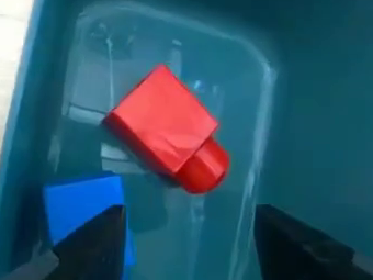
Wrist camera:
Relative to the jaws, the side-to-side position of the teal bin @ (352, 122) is 7 cm to the right.
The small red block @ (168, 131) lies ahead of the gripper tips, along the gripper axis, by 5 cm.
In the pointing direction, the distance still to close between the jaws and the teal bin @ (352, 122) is 5 cm.
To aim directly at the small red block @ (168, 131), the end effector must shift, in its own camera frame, up.
